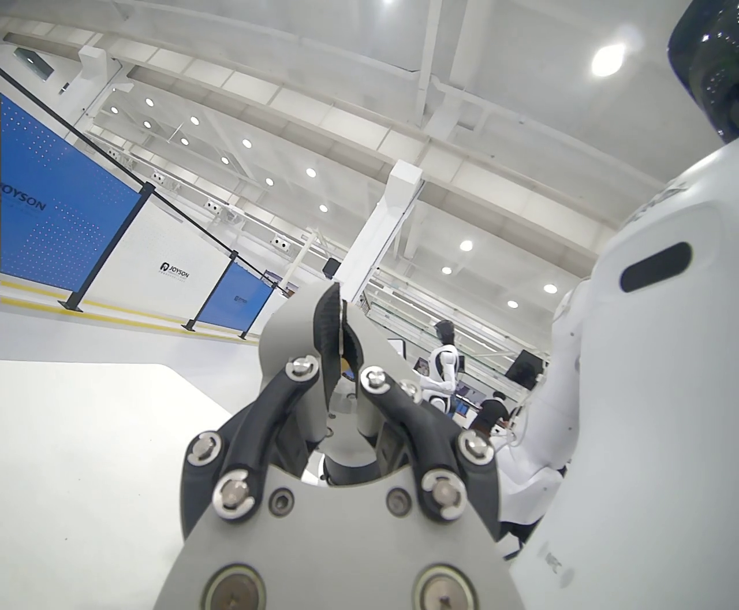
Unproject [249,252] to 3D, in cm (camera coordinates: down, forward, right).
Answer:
(-166.9, 821.8, -299.6)

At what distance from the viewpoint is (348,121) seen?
21.184 ft

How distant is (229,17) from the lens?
5.690 metres

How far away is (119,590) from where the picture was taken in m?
0.226

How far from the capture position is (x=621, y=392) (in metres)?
0.207

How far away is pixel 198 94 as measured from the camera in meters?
7.256

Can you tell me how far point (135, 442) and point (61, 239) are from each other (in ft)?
7.191

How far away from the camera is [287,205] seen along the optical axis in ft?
27.556

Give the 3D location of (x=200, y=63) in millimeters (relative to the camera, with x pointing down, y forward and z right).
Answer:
(-6539, 6882, -3977)

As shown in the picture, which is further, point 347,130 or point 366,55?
point 347,130

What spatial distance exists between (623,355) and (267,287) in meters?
4.607

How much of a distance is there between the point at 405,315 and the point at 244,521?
7.943 meters

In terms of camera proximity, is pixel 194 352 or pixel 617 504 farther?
pixel 194 352

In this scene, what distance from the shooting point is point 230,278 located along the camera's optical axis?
11.814 ft

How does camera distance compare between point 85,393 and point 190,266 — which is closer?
point 85,393

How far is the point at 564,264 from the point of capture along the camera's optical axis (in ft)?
21.008

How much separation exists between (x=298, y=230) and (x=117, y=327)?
6656 mm
